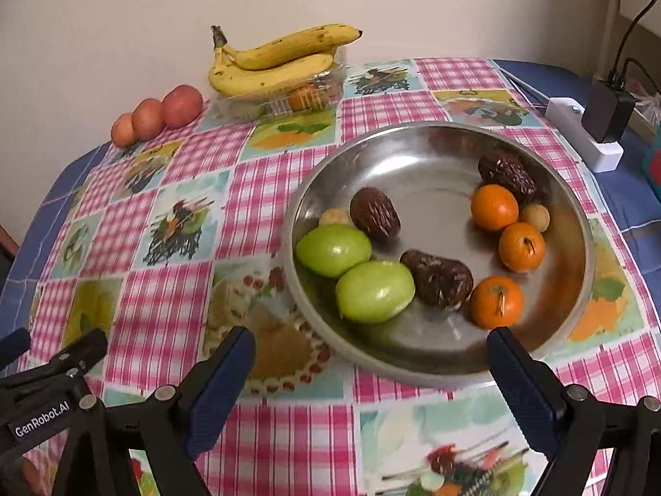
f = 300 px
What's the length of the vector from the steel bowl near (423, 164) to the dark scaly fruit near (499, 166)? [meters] About 0.077 meters, straight-line.
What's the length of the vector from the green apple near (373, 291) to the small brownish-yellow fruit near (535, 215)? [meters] About 0.144 meters, straight-line.
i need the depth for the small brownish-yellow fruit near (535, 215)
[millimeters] 216 millimeters, roughly.
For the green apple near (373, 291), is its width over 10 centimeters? No
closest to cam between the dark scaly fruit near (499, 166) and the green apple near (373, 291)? The green apple is the nearer one.
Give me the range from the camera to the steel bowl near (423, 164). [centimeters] 28.3 centimeters.
